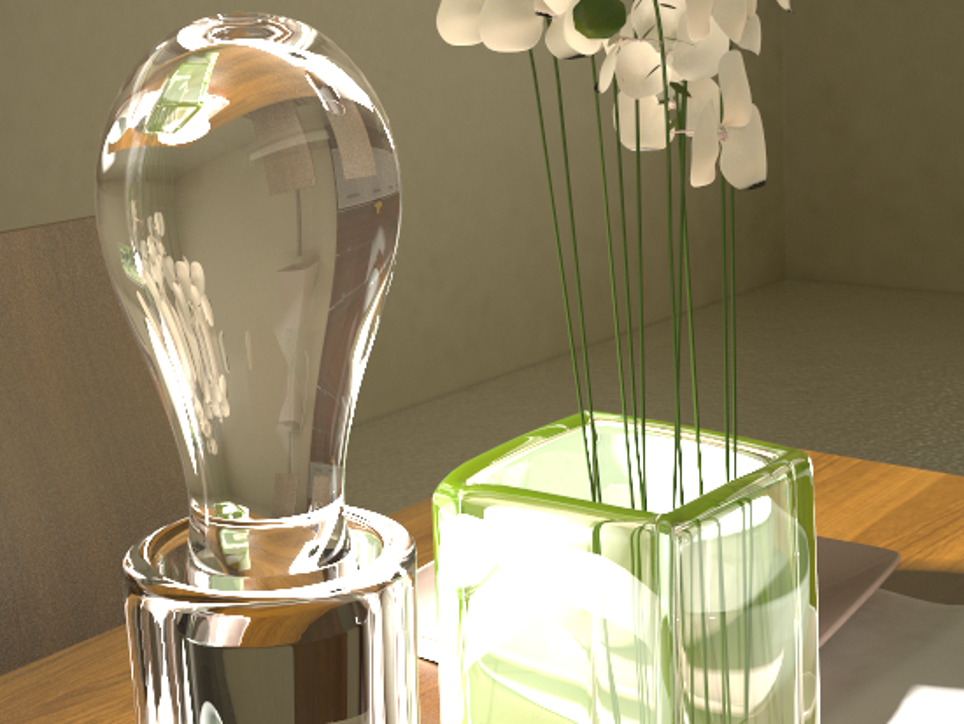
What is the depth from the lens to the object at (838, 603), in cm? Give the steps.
Edges: (419, 643), (888, 576)
Physical size parallel to the image plane ≈ 32.2 cm
Apparent size = √((888 - 419)² + (643 - 576)²) = 474 px
Focal length ≈ 1550 px
Depth = focal length × physical size / apparent size = 1550 × 32.2 / 474 = 105.3 cm
